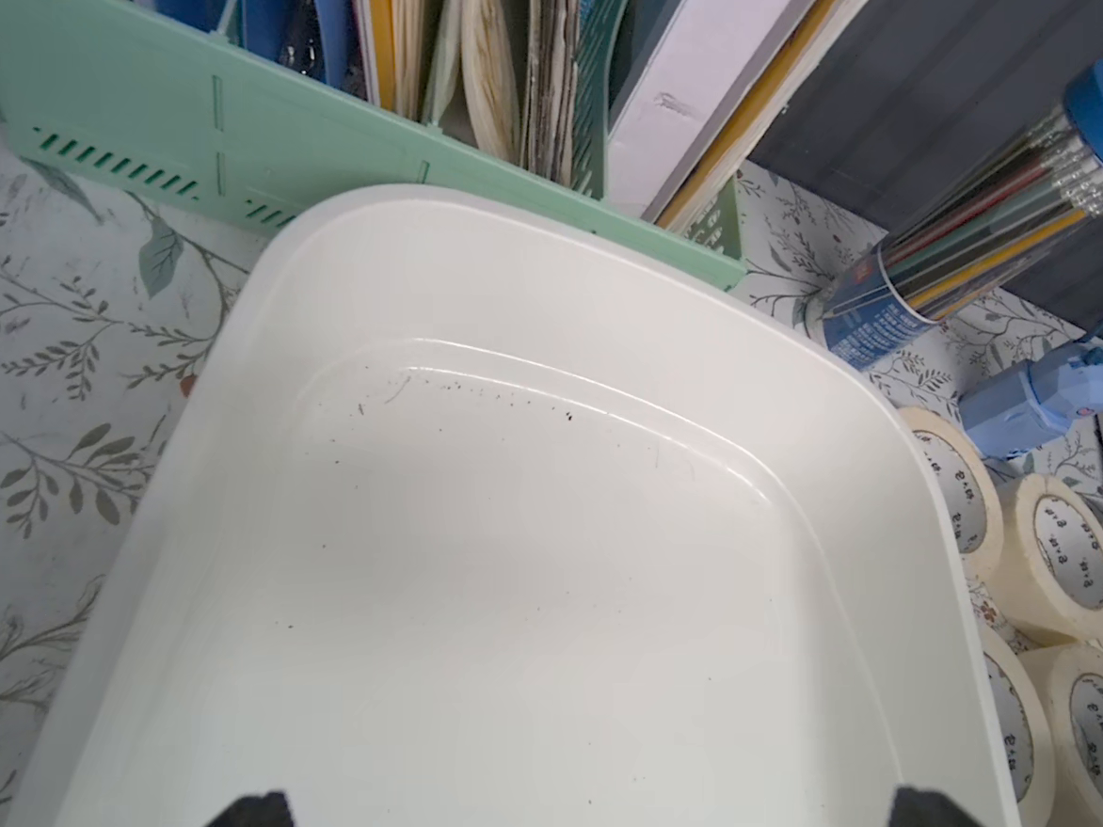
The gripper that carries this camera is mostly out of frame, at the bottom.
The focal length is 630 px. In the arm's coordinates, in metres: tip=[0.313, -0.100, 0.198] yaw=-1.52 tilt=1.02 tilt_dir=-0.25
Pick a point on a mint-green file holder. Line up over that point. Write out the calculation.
Mint-green file holder: at (128, 100)
Going straight down, the gripper lands at: (373, 823)
Error right in the picture: about -0.139 m
Error up in the picture: about 0.235 m
Picture right, in the arm's axes = (cos(yaw), sin(yaw)) = (cos(-1.52), sin(-1.52)) = (0.051, -0.999)
Picture up, in the arm's axes = (-sin(yaw), cos(yaw)) = (0.999, 0.051)
Move = error right * picture right + error up * picture up = -0.139 * (0.051, -0.999) + 0.235 * (0.999, 0.051) = (0.228, 0.151) m
Target = tip + move = (0.313, -0.100) + (0.228, 0.151) = (0.541, 0.051) m
Length of the move = sqrt(0.228^2 + 0.151^2) = 0.273 m
Already lined up (within 0.02 m)? 0.273 >= 0.02, so no
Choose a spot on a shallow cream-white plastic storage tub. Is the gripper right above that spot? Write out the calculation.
Shallow cream-white plastic storage tub: at (536, 586)
Going straight down, the gripper lands at: (373, 823)
Error right in the picture: about 0.061 m
Error up in the picture: about 0.093 m
Picture right, in the arm's axes = (cos(yaw), sin(yaw)) = (cos(-1.52), sin(-1.52)) = (0.051, -0.999)
Picture up, in the arm's axes = (-sin(yaw), cos(yaw)) = (0.999, 0.051)
Move = error right * picture right + error up * picture up = 0.061 * (0.051, -0.999) + 0.093 * (0.999, 0.051) = (0.096, -0.056) m
Target = tip + move = (0.313, -0.100) + (0.096, -0.056) = (0.409, -0.156) m
Length of the move = sqrt(0.096^2 + (-0.056)^2) = 0.111 m
Lined up (within 0.02 m)? 0.111 >= 0.02, so no
